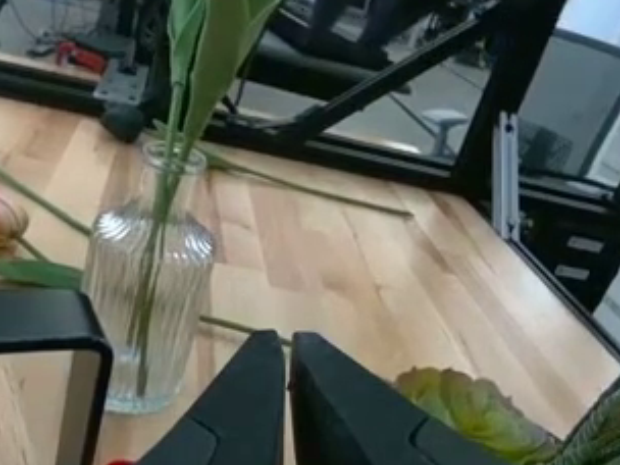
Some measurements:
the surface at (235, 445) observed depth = 6.6 cm
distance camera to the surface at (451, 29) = 78.9 cm
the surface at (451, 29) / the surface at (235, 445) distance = 78.5 cm
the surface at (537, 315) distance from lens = 62.5 cm
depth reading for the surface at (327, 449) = 8.1 cm
